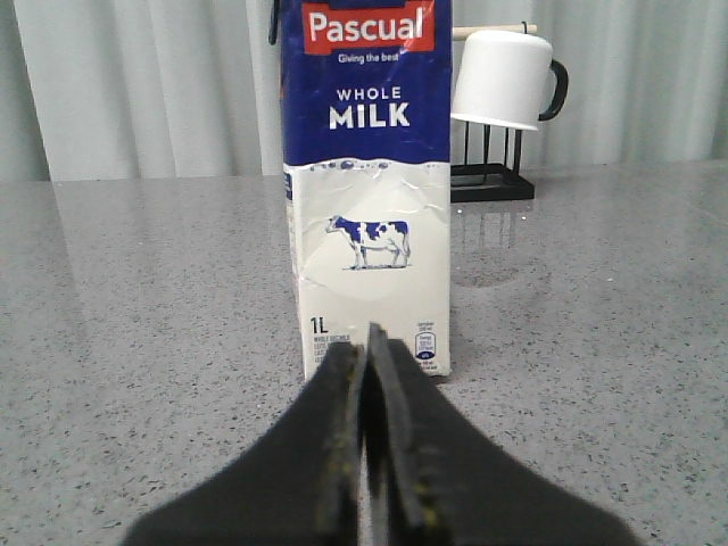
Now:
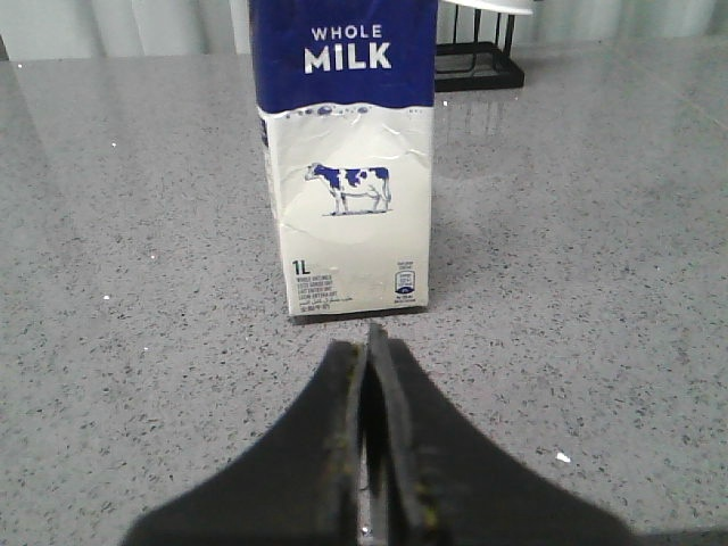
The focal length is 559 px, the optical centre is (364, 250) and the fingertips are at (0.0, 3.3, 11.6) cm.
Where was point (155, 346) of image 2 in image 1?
[163, 412]
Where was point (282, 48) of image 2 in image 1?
[309, 105]
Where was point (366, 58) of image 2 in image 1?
[387, 117]
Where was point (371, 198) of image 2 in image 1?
[390, 252]
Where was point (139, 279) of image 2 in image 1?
[152, 353]
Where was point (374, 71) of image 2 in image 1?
[394, 128]
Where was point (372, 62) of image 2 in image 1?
[392, 121]
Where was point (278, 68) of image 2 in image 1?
[304, 124]
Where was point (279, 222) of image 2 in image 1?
[298, 276]
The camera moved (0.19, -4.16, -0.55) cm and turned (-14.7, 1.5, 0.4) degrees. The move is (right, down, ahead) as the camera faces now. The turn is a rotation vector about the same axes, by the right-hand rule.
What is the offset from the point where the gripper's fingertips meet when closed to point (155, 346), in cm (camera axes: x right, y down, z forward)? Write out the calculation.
Same point in image 1: (163, 412)
Lens distortion: small
With the camera's turn undone = (163, 412) rotated by (14.7, -1.5, -0.4) degrees = (155, 266)
Disparity in y = 266 − 346 = -80 px
Pixels from centre = 266 − 250 = 16 px
Depth = (focal length × move down − pixels from centre × move ahead) ÷ disparity = (559 × (-4.16) − 16 × (-0.55)) ÷ (-80) = (-2325.44 − (-8.8)) ÷ (-80) = -2316.64 ÷ (-80) = 29.0 cm
Right of the camera = (x − centre x) × depth ÷ focal length = (155 − 364) × 29.0 ÷ 559 = -10.8 cm
Down from the camera = (y − centre y) × depth ÷ focal length = (346 − 250) × 29.0 ÷ 559 = 5.0 cm
Offset = (right, down, depth) − fingertips = (-10.8, 5.0, 29.0) − (0.0, 3.3, 11.6) = (-10.8, 1.7, 17.4) cm
Is that point where the fingertips would close? no
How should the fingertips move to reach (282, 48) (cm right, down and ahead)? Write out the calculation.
Same point in image 1: (309, 105)
Lens distortion: small
With the camera's turn undone = (309, 105) rotated by (14.7, -1.5, -0.4) degrees = (286, -63)
Disparity in y = -63 − 48 = -111 px
Pixels from centre = -63 − 250 = -313 px
Depth = (focal length × move down − pixels from centre × move ahead) ÷ disparity = (559 × (-4.16) − (-313) × (-0.55)) ÷ (-111) = (-2325.44 − 172.15) ÷ (-111) = -2497.59 ÷ (-111) = 22.5 cm
Right of the camera = (x − centre x) × depth ÷ focal length = (282 − 364) × 22.5 ÷ 559 = -3.3 cm
Down from the camera = (y − centre y) × depth ÷ focal length = (48 − 250) × 22.5 ÷ 559 = -8.1 cm
Offset = (right, down, depth) − fingertips = (-3.3, -8.1, 22.5) − (0.0, 3.3, 11.6) = (-3.3, -11.4, 10.9) cm
Is that point where the fingertips would close? no
